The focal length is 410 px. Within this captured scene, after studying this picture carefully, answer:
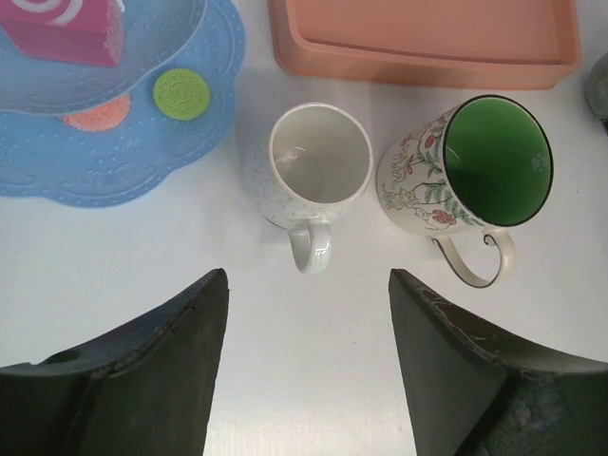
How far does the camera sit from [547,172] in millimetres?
315

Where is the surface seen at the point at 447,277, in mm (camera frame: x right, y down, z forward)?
(145, 50, 406)

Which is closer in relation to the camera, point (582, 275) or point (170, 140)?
point (170, 140)

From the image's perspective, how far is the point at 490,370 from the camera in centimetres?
6.4

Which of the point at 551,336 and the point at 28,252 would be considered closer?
the point at 28,252

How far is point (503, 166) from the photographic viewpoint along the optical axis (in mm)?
349

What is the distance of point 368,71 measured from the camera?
15.22 inches

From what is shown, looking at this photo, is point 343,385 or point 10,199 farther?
point 343,385

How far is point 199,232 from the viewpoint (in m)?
0.346

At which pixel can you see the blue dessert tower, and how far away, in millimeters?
(79, 152), 323 millimeters

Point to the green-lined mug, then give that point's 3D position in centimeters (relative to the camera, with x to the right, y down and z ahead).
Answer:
(488,161), at (16.7, -6.0, 36.3)

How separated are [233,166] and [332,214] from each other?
11.6cm

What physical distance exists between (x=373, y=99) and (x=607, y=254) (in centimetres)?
33.2

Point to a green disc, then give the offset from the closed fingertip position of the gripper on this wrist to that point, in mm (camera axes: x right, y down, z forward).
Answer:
(181, 92), offset (-103, -131, 192)

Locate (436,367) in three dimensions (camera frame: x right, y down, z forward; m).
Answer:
(0.030, 0.032, 0.092)

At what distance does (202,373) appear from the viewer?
113mm

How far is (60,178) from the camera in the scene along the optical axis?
31.4 cm

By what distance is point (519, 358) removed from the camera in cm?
6.8

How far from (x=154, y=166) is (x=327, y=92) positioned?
6.92 inches

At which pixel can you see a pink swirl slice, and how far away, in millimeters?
(55, 25), 204 millimeters

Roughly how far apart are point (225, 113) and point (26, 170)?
0.157 m

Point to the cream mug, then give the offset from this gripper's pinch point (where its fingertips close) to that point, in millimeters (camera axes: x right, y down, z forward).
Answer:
(310, 161), offset (4, -78, 219)
